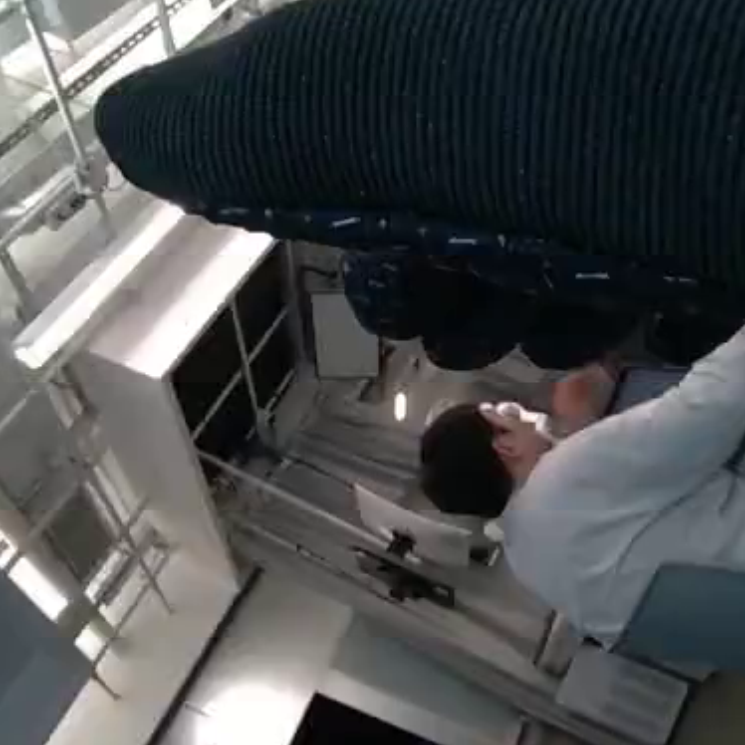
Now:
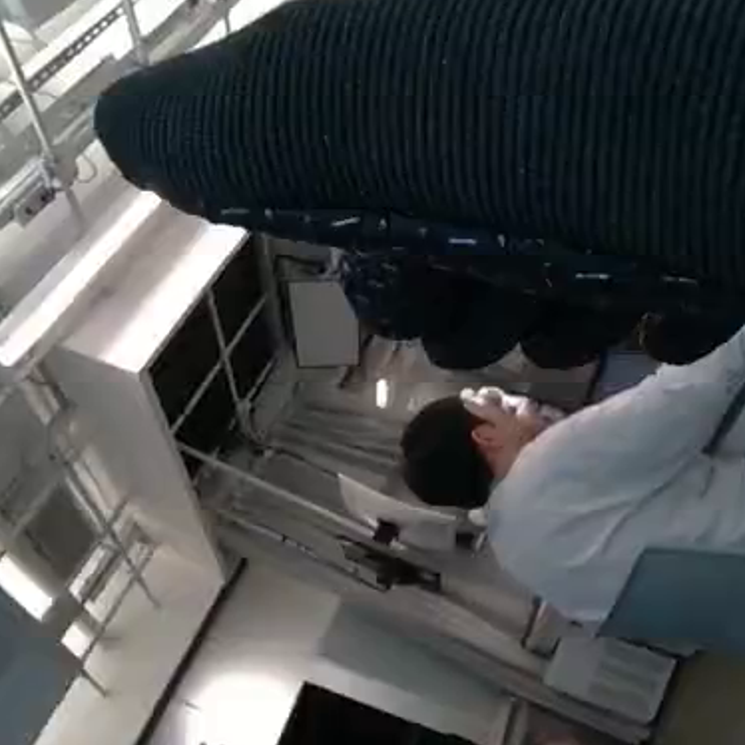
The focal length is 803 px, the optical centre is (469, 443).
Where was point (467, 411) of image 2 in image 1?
[485, 421]
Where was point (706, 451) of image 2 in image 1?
[727, 466]
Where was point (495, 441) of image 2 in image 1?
[514, 450]
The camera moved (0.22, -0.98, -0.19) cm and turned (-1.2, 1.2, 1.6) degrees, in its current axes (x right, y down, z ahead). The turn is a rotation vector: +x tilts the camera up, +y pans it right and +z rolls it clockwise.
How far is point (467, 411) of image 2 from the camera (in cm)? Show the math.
Same point in image 1: (485, 421)
Lens distortion: small
With the camera's turn undone = (485, 421) rotated by (1.2, -1.2, -1.6) degrees = (467, 404)
Shift in y = 404 − 411 = -7 px, too small to triangulate
Estimated depth ≈ 127.5 cm
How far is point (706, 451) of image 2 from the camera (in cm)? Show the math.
Same point in image 1: (727, 466)
Lens distortion: small
With the camera's turn undone = (727, 466) rotated by (1.2, -1.2, -1.6) degrees = (709, 442)
Shift in y = 442 − 451 = -9 px, too small to triangulate
Estimated depth ≈ 105.9 cm
